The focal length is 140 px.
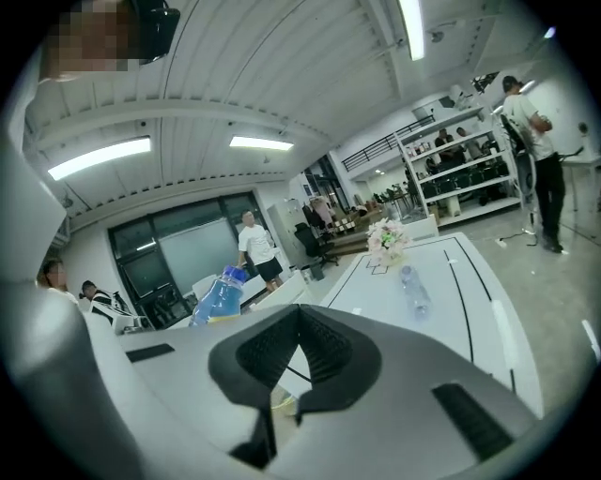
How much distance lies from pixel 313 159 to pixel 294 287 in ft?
12.18

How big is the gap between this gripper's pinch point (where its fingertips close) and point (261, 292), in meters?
3.30

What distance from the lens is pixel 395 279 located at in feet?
1.53

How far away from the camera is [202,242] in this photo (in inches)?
107.53

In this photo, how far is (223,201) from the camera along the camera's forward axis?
10.537 feet

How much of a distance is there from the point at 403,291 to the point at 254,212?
389.4 centimetres

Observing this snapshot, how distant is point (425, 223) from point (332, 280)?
1861 mm

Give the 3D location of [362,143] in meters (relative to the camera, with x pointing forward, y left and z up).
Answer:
(4.643, -2.293, 3.625)

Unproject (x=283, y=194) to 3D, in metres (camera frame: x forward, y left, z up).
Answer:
(4.270, 0.610, 1.338)

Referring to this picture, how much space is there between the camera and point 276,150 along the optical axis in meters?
2.86

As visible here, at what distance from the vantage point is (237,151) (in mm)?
2280

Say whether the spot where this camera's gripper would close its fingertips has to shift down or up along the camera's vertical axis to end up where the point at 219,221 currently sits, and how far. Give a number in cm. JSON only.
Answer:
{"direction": "up", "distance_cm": 43.0}

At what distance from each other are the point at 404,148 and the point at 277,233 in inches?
132.98

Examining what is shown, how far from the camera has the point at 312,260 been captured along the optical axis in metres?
3.77

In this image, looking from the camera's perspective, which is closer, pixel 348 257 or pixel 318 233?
pixel 348 257

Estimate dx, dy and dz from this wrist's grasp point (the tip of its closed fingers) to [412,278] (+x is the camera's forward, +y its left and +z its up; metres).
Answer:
(0.307, -0.395, -0.094)

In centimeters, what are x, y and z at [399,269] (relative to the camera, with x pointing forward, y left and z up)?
(51.3, -40.3, -13.5)

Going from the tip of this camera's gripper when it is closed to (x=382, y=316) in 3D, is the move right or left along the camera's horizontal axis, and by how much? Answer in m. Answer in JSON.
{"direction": "right", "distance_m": 0.240}

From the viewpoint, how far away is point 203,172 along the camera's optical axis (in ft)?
7.64

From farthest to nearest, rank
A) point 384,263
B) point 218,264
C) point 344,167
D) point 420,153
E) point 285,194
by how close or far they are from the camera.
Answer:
point 344,167 → point 285,194 → point 218,264 → point 420,153 → point 384,263

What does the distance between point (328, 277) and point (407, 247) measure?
2.05 metres

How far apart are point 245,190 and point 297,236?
78.12 inches

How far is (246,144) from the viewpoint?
174.4 cm

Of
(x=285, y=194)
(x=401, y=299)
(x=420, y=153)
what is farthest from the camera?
(x=285, y=194)

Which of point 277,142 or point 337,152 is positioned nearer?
point 277,142

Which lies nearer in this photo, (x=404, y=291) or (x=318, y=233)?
(x=404, y=291)

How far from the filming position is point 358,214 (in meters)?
4.94
